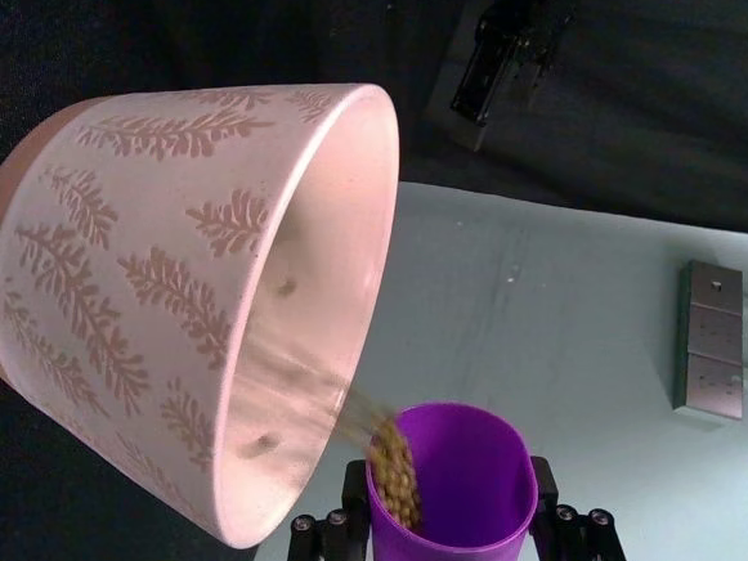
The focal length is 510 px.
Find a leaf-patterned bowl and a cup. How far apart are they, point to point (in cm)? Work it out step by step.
Leaf-patterned bowl: pixel (169, 294), depth ≈ 9.4 cm
Cup: pixel (453, 478), depth ≈ 16.7 cm
Gap in the image plane ≈ 8.5 cm
Depth gap = 16.7 − 9.4 = 7.3 cm
Distance = √(gap in the image plane² + depth gap²) = √(8.5² + 7.3²) = 11.2 cm
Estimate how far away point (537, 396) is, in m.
0.80
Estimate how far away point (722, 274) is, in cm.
87.3
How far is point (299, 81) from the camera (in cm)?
29.0
